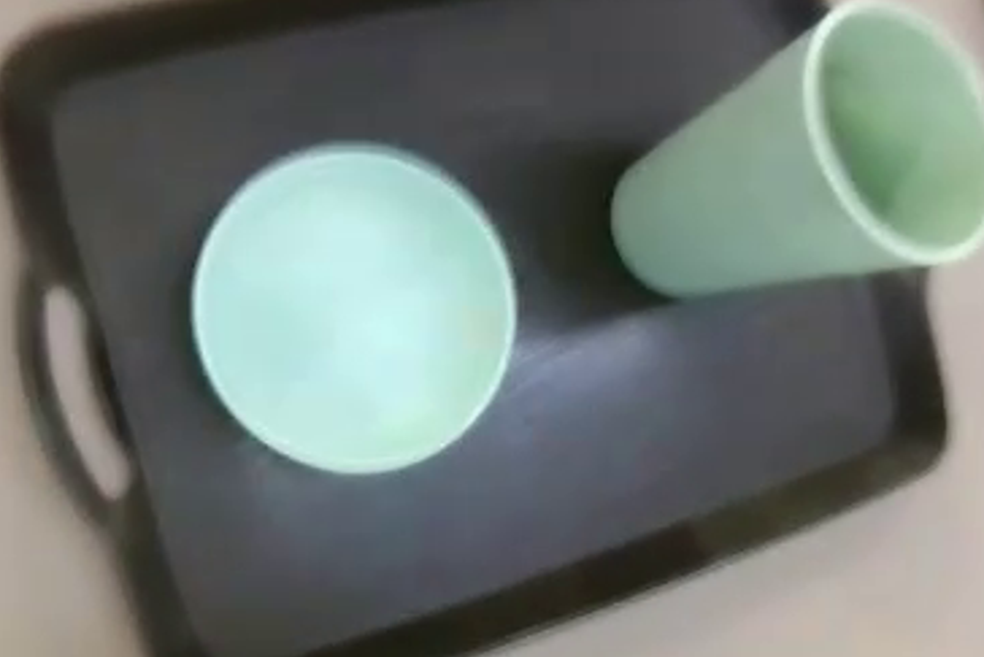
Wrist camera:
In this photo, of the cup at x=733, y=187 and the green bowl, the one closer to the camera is the cup.
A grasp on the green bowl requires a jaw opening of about 0.120m.
